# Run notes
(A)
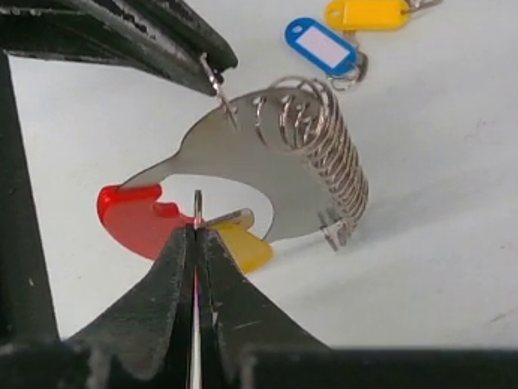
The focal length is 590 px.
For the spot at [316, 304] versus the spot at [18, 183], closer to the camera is the spot at [316, 304].
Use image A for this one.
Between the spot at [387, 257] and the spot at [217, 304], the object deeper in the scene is the spot at [387, 257].
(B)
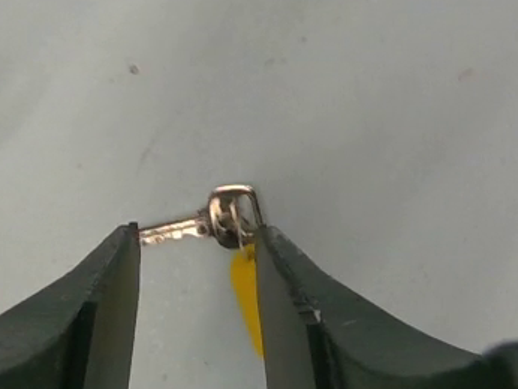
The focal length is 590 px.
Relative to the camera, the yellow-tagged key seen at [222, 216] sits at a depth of 23.6 centimetres.
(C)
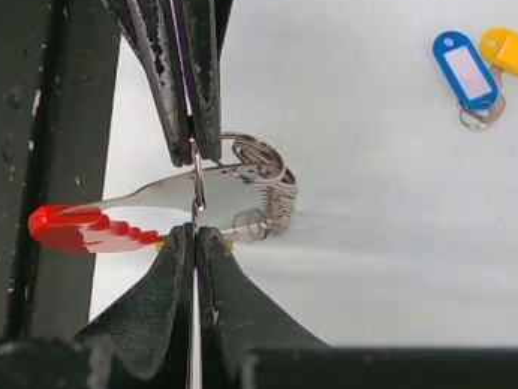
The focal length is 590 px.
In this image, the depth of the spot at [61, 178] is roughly 31.6 centimetres.
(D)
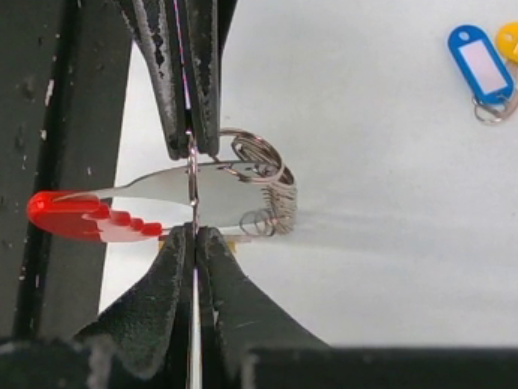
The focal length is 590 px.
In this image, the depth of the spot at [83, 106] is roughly 32.5 centimetres.
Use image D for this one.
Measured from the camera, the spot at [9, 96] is 31.4 centimetres away.
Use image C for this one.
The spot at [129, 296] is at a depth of 9.6 centimetres.
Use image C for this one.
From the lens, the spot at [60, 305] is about 30.3 centimetres away.
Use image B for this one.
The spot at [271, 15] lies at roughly 24.0 centimetres from the camera.
